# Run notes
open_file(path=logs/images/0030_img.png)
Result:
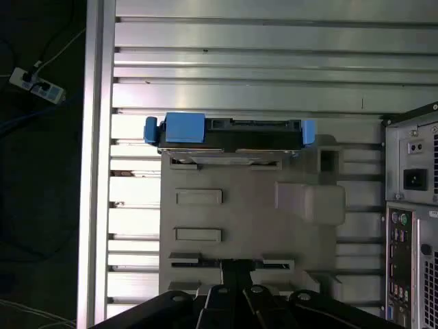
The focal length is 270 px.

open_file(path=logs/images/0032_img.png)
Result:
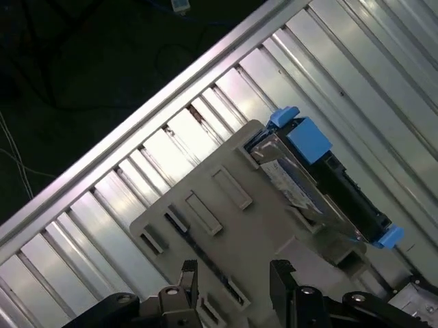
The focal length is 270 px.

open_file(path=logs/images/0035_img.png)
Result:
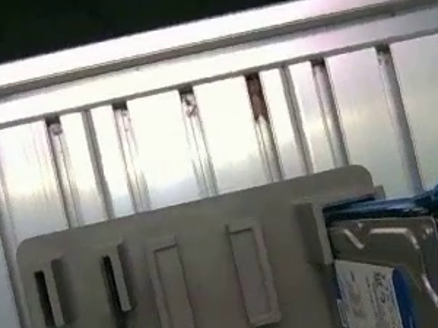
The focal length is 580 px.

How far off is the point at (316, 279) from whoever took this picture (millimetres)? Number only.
328

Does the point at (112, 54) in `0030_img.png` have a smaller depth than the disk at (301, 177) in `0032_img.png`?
No.

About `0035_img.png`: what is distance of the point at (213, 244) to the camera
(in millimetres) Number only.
326

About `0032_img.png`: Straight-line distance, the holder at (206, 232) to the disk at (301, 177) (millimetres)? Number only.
164

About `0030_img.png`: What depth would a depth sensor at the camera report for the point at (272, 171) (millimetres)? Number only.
334

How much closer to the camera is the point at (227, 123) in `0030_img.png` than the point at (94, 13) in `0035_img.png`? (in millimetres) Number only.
1009

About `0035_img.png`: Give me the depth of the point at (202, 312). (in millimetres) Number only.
322

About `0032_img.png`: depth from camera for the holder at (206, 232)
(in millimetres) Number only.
329

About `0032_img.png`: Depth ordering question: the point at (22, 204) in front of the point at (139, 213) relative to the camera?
No.

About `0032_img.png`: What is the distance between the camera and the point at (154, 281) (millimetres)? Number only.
334

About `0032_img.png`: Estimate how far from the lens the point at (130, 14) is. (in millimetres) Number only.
1179

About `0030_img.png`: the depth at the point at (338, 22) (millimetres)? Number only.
351

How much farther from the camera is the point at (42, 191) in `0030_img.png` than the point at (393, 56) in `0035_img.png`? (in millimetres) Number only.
811

